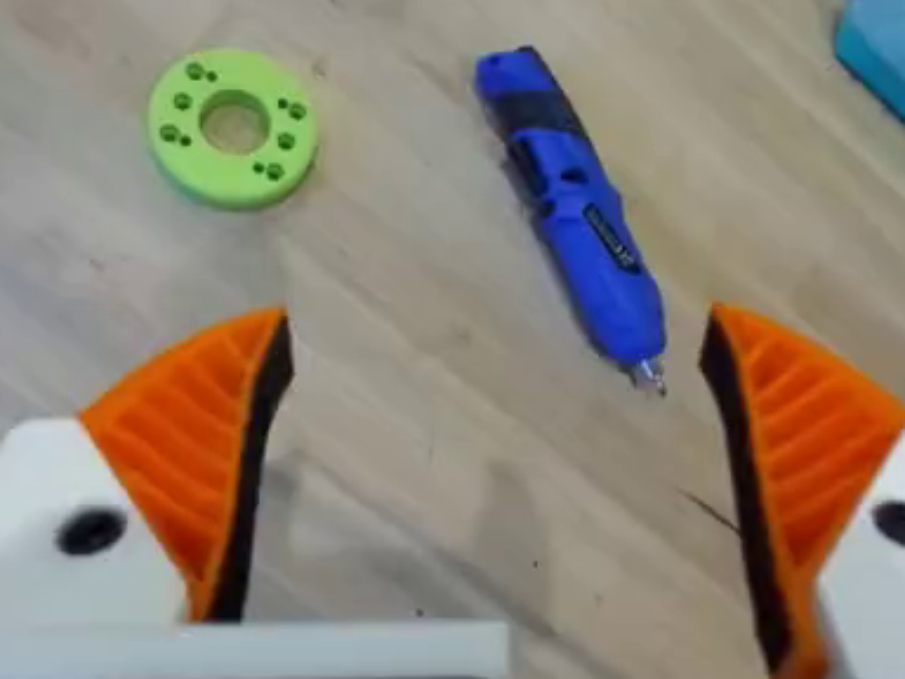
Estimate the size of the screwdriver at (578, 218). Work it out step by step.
Physical size: about 22.0 cm
Opposite edges: (507, 53), (651, 386)
Size in pixels = sqrt((651 - 507)^2 + (386 - 53)^2) = 363 px
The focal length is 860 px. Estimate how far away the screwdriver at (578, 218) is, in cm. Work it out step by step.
Distance = focal length * physical size / size in pixels = 860 * 22.0 / 363 = 52.1 cm
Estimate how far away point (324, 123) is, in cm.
50.0
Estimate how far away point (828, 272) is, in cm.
59.5
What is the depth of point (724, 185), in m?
0.582
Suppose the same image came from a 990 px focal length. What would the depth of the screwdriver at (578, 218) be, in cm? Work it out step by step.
Distance = focal length * physical size / size in pixels = 990 * 22.0 / 363 = 60.0 cm
